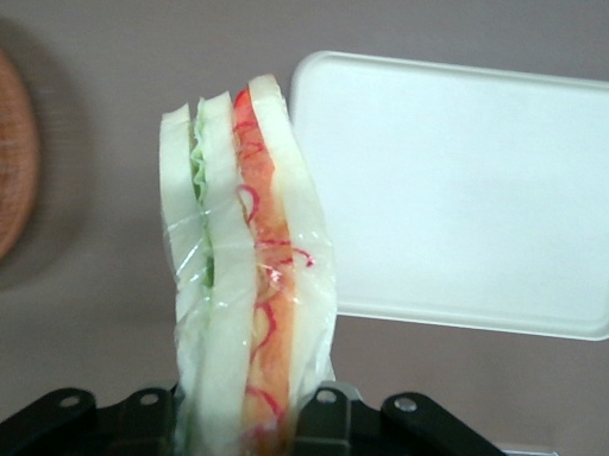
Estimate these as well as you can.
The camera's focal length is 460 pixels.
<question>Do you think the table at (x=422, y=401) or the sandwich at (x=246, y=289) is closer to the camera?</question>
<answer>The table</answer>
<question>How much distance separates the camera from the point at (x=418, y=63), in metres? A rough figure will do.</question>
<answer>0.45 metres</answer>
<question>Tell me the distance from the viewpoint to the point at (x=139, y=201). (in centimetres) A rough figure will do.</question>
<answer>48 centimetres</answer>
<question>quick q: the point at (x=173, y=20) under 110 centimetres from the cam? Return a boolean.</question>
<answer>True</answer>
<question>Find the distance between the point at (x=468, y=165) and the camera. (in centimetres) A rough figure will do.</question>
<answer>47 centimetres</answer>
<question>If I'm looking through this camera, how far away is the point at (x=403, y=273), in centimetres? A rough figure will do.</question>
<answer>49 centimetres</answer>
